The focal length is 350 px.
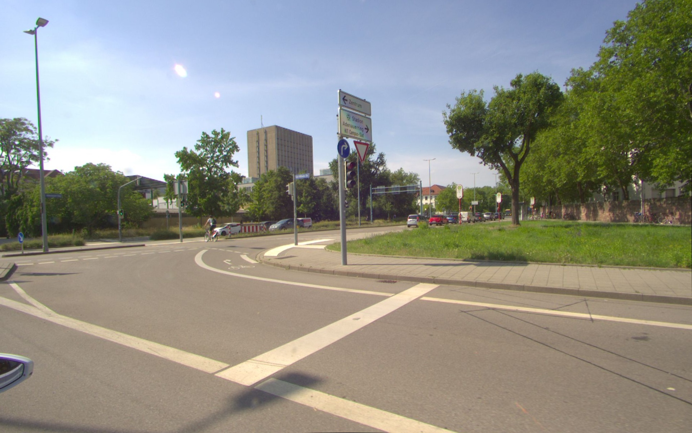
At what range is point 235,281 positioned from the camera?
9307 mm

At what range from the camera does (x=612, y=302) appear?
6.54 meters

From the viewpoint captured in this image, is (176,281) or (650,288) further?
(176,281)

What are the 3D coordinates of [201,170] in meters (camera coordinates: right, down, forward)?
(-21.45, -7.49, 52.43)

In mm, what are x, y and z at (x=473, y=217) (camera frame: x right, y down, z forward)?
(22727, -1059, 63564)

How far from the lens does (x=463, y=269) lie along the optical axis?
9.82 metres

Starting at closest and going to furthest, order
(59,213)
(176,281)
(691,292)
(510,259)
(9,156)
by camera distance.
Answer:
(691,292)
(176,281)
(510,259)
(59,213)
(9,156)

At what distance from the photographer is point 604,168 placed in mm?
33839

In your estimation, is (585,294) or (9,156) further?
(9,156)

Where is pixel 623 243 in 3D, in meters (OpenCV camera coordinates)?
(9.70, 0.68, 12.40)

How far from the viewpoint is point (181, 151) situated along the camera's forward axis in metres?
51.2

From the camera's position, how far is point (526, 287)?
7.65m

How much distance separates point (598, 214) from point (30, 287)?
171 ft

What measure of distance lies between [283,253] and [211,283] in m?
6.27

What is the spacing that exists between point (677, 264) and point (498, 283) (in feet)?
15.6

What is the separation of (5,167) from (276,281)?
66.0 meters

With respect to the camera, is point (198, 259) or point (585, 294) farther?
point (198, 259)

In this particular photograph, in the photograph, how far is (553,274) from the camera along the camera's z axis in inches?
346

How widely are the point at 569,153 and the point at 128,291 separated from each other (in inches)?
1756

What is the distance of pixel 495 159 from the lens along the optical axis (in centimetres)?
2404

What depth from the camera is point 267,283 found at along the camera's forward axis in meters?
8.99

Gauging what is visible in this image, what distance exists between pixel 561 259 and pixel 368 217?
69.5 metres

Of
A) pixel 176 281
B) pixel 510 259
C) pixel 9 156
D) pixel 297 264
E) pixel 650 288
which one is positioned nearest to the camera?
pixel 650 288
